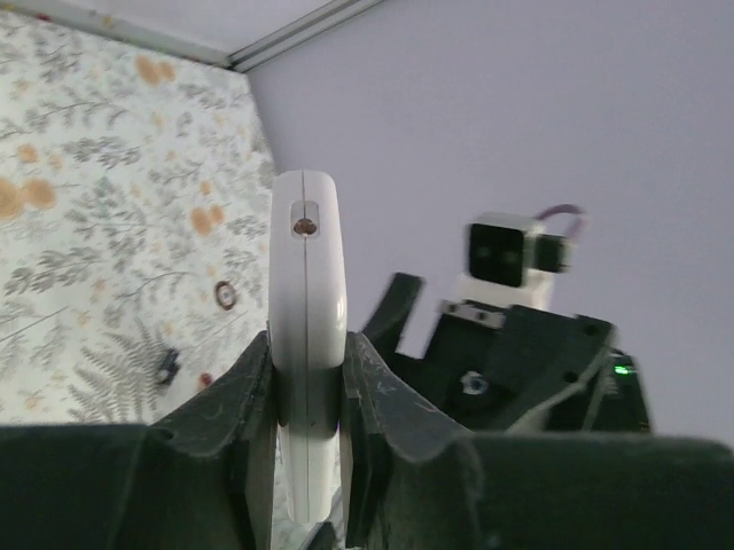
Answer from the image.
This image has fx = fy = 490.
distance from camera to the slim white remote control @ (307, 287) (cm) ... 10.8
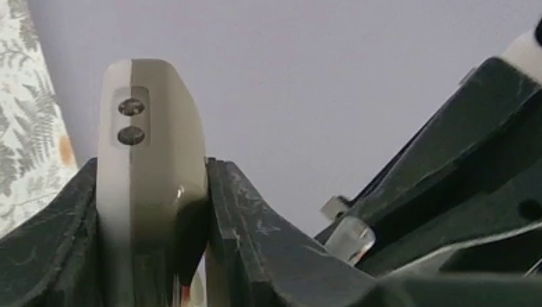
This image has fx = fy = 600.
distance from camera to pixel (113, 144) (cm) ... 11.2
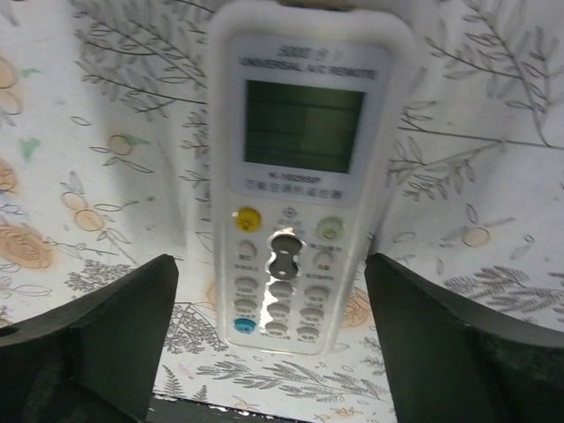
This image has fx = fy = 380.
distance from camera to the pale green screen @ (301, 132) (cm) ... 9.9
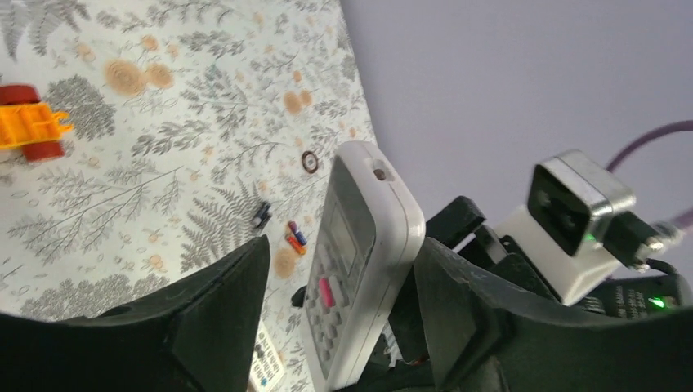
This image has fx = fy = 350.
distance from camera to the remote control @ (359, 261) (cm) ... 12.9
